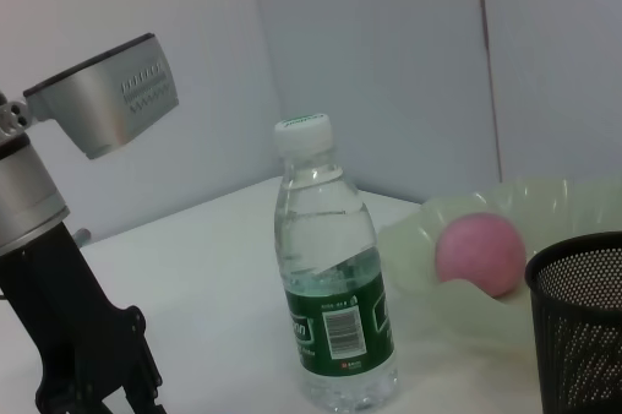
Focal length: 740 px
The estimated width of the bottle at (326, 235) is 0.058 m.
